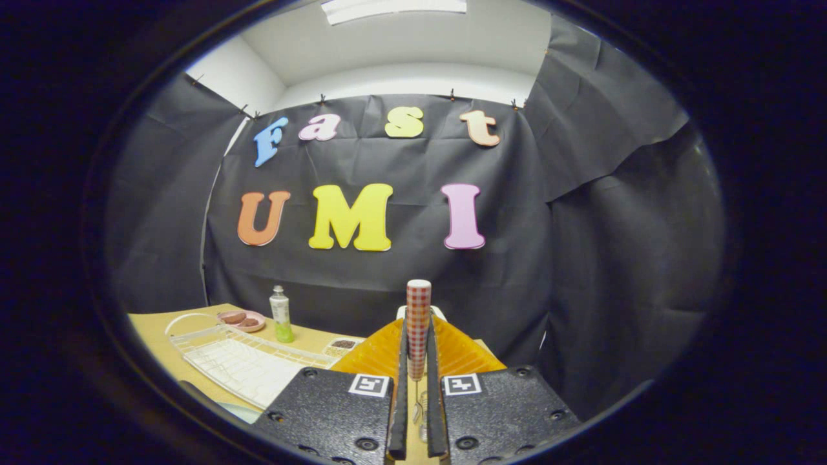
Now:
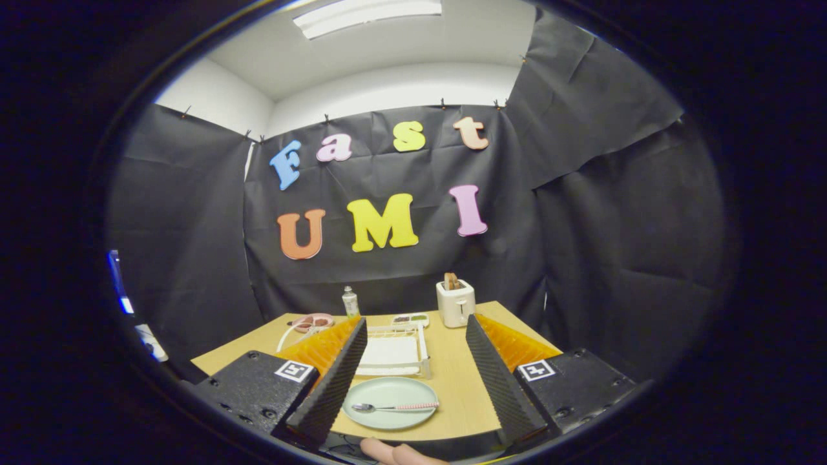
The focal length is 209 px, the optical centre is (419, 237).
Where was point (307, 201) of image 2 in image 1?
[276, 181]
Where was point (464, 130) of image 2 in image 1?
[472, 123]
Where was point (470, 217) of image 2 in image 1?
[463, 226]
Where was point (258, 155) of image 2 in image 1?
[247, 130]
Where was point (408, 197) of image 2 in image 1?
[388, 190]
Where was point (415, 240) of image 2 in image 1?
[386, 245]
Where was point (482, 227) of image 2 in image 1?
[477, 240]
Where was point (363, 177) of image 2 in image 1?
[340, 160]
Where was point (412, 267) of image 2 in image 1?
[377, 278]
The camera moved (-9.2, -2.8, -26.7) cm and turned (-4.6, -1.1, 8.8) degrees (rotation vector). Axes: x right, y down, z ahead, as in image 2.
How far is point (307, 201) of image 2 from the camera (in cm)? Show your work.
Same point in image 1: (276, 181)
Lens distortion: too large to triangulate
Estimated depth: about 107.2 cm
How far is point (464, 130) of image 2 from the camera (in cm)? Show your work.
Same point in image 1: (472, 123)
Lens distortion: too large to triangulate
Estimated depth: about 111.6 cm
